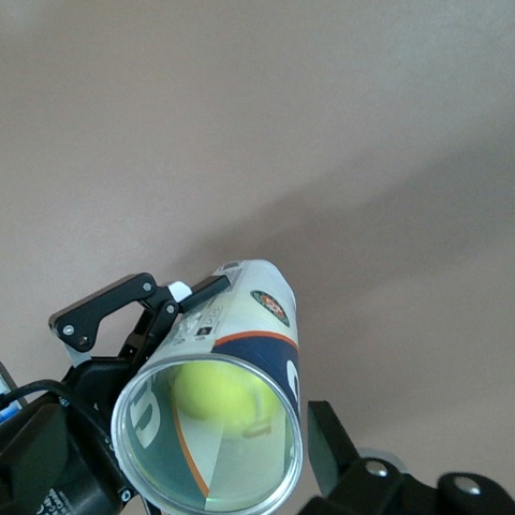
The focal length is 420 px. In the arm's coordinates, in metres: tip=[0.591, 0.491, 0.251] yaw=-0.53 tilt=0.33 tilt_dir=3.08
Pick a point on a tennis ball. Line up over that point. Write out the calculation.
Tennis ball: pixel (210, 391)
Spot straight below the gripper: (218, 357)
Offset right in the picture ≈ -0.004 m
Offset up in the picture ≈ -0.017 m
Picture right, in the arm's axes = (cos(yaw), sin(yaw)) = (cos(-0.53), sin(-0.53)) = (0.863, -0.506)
Picture up, in the arm's axes = (-sin(yaw), cos(yaw)) = (0.506, 0.863)
Move = offset right × picture right + offset up × picture up = -0.004 × (0.863, -0.506) + (-0.017) × (0.506, 0.863) = (-0.012, -0.013) m
Goal = tip + move = (0.591, 0.491) + (-0.012, -0.013) = (0.579, 0.478) m
Distance to move = √((-0.012)² + (-0.013)²) = 0.018 m
Lined up to begin with (within 0.02 m)? 0.018 < 0.02, so yes
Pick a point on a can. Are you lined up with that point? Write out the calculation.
Can: pixel (206, 418)
Spot straight below the gripper: (218, 357)
Offset right in the picture ≈ -0.004 m
Offset up in the picture ≈ -0.030 m
Picture right, in the arm's axes = (cos(yaw), sin(yaw)) = (cos(-0.53), sin(-0.53)) = (0.863, -0.506)
Picture up, in the arm's axes = (-sin(yaw), cos(yaw)) = (0.506, 0.863)
Move = offset right × picture right + offset up × picture up = -0.004 × (0.863, -0.506) + (-0.030) × (0.506, 0.863) = (-0.019, -0.024) m
Goal = tip + move = (0.591, 0.491) + (-0.019, -0.024) = (0.572, 0.467) m
Distance to move = √((-0.019)² + (-0.024)²) = 0.031 m
Lined up (within 0.02 m)? 0.031 ≥ 0.02, so no
